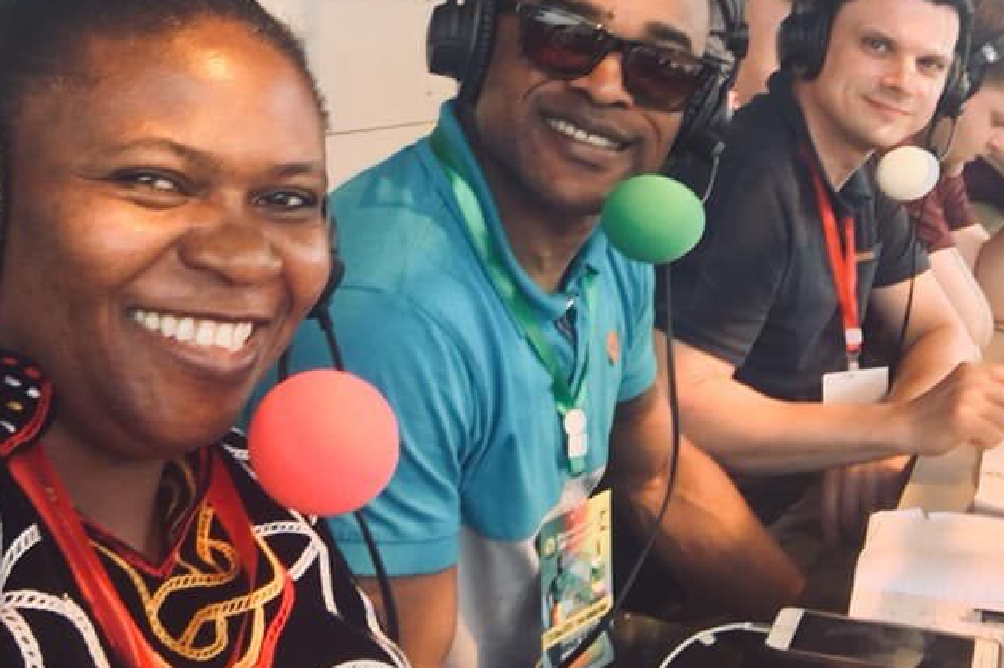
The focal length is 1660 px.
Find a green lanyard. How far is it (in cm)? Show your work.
Position in the image: (521, 309)
Endpoints: (435, 131), (584, 468)
Size in pixels = sqrt((584 - 435)**2 + (468 - 131)**2) = 368 px
Real size ~ 24.5 cm
Distance from the camera = focal length * real size / size in pixels = 1660 * 24.5 / 368 = 110.5 cm
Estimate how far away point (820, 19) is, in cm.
156.1
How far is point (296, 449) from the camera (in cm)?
82.1
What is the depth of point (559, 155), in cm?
115.5
